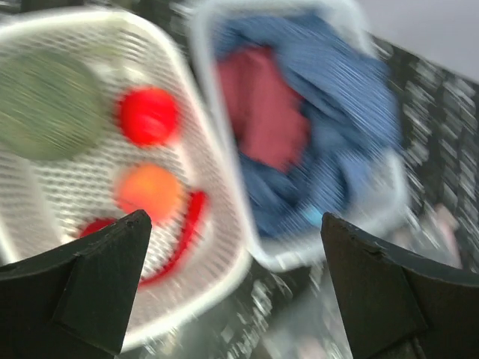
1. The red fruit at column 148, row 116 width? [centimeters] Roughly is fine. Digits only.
8
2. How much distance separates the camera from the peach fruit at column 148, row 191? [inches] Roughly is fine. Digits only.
14
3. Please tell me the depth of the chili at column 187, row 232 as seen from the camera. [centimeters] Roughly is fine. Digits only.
40
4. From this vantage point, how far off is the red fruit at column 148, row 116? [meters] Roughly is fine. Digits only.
0.35
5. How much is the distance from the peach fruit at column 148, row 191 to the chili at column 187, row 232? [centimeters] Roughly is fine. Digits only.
8
